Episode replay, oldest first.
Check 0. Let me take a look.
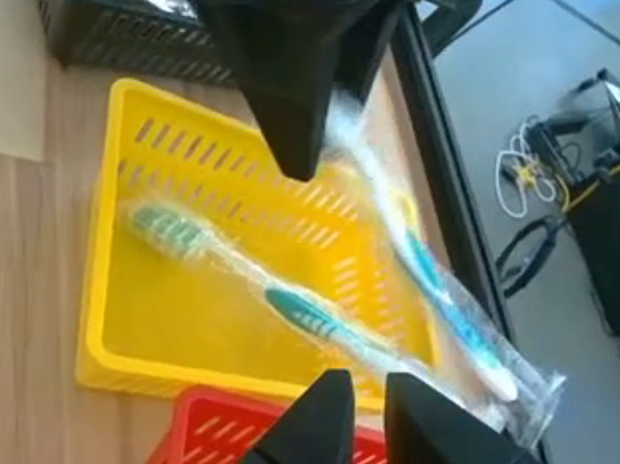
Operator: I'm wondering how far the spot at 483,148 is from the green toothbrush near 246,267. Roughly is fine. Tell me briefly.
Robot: Around 86 inches, point to point.
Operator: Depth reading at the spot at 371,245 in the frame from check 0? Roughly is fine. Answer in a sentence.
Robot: The depth is 13 inches.
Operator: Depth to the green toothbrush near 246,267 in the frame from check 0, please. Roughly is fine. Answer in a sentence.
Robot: I'd estimate 11 inches.
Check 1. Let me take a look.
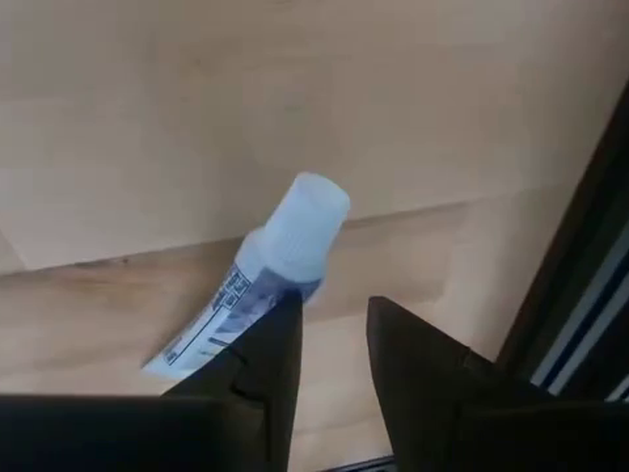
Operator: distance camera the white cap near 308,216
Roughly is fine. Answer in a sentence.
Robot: I'd say 4 inches.
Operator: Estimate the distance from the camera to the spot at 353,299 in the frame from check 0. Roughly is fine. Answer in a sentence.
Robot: It's 13 inches away.
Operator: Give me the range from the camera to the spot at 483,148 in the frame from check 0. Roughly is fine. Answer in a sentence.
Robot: It's about 92 inches away.
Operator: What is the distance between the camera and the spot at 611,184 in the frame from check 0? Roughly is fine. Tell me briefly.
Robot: Depth: 89 inches.
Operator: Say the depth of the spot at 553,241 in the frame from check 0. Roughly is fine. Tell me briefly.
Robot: About 70 inches.
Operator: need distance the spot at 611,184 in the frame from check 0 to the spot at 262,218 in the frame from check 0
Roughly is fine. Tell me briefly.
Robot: roughly 88 inches
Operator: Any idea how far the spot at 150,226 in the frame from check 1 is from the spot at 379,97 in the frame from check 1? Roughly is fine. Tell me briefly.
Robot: About 3 inches.
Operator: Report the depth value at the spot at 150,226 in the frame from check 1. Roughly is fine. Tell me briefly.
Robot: 5 inches or so.
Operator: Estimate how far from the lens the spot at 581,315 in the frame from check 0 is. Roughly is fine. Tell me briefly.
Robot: Estimated at 85 inches.
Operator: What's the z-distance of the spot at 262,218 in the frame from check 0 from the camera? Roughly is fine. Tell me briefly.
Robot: Somewhere near 12 inches.
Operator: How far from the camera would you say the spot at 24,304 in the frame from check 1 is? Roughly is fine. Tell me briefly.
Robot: 5 inches.
